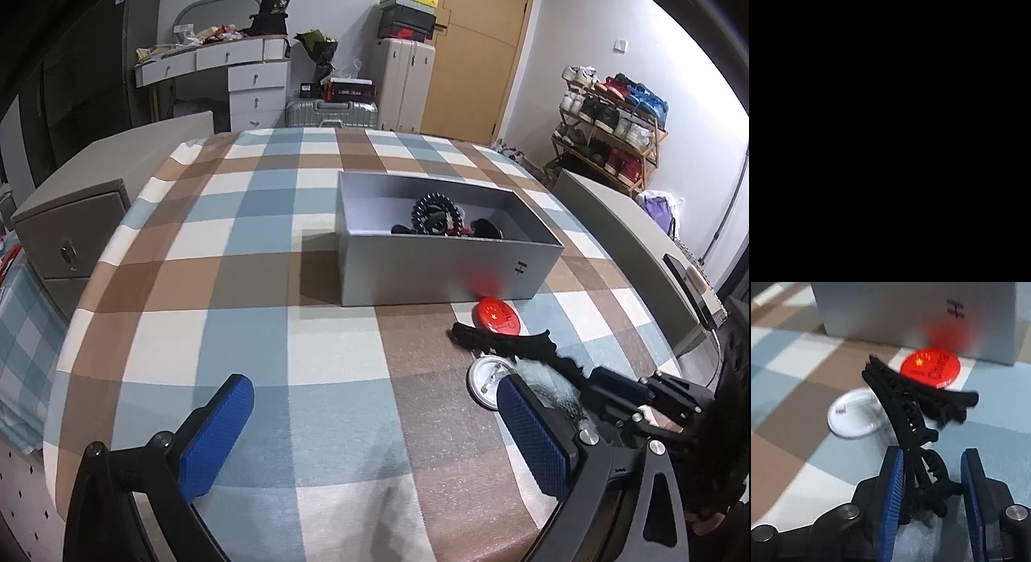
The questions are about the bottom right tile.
Input: Let me know the depth of the box seen at 925,309. Give it in metres.
Output: Roughly 0.189 m.
Input: Let me know the depth of the spot at 983,354. Give it in metres.
Output: Roughly 0.191 m.
Input: Let me know the depth of the spot at 825,337. Give it in metres.
Output: Roughly 0.273 m.
